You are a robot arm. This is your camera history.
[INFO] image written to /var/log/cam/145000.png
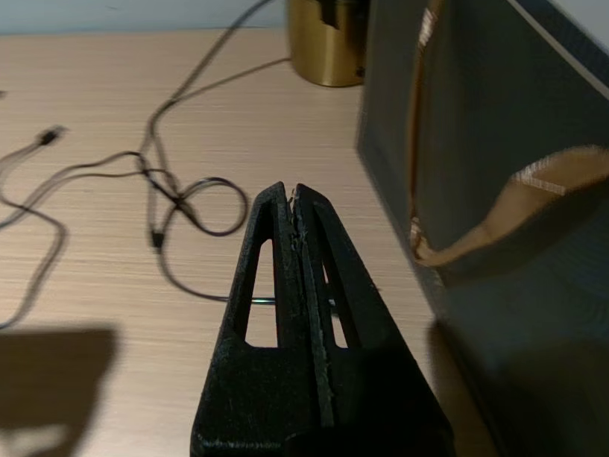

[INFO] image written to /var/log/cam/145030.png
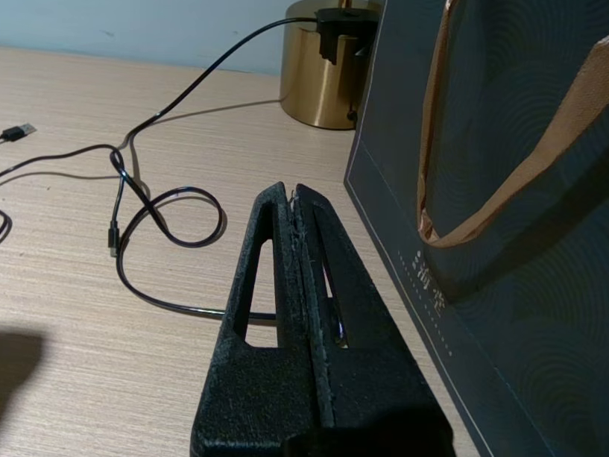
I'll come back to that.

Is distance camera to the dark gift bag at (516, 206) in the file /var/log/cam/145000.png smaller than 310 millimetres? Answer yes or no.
Yes
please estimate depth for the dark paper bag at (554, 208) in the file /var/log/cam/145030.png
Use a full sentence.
By my estimate, the dark paper bag at (554, 208) in the file /var/log/cam/145030.png is 233 millimetres from the camera.
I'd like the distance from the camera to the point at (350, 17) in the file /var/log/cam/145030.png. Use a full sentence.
The distance between the lens and the point at (350, 17) in the file /var/log/cam/145030.png is 491 millimetres.
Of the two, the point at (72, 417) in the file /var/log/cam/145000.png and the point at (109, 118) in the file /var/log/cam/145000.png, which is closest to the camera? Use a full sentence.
Between the point at (109, 118) in the file /var/log/cam/145000.png and the point at (72, 417) in the file /var/log/cam/145000.png, the nearer to the camera turns out to be the point at (72, 417) in the file /var/log/cam/145000.png.
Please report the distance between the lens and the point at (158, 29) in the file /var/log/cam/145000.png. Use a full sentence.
The point at (158, 29) in the file /var/log/cam/145000.png sits 658 millimetres from the camera.
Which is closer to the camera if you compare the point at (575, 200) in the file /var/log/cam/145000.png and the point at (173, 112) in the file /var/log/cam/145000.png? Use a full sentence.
The point at (575, 200) in the file /var/log/cam/145000.png and the point at (173, 112) in the file /var/log/cam/145000.png differ in depth, and the closer of them is the point at (575, 200) in the file /var/log/cam/145000.png.
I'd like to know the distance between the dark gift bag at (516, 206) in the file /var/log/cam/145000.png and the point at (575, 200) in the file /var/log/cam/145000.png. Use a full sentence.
As the crow flies, the dark gift bag at (516, 206) in the file /var/log/cam/145000.png to the point at (575, 200) in the file /var/log/cam/145000.png is 45 millimetres.
